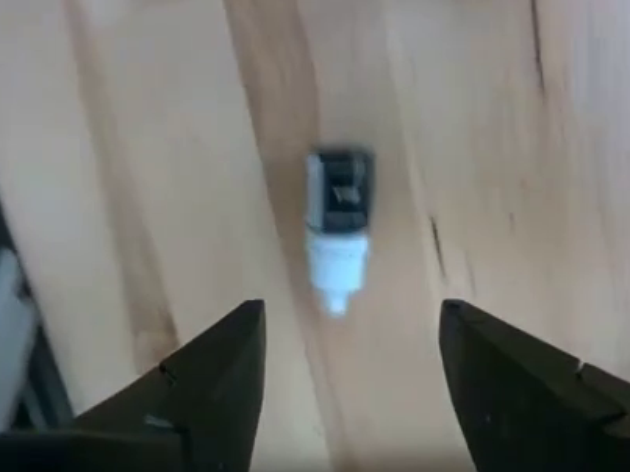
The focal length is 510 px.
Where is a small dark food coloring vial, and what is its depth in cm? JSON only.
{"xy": [340, 164], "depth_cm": 14.1}
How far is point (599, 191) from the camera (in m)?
0.14
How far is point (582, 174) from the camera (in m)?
0.14
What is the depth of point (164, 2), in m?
0.15
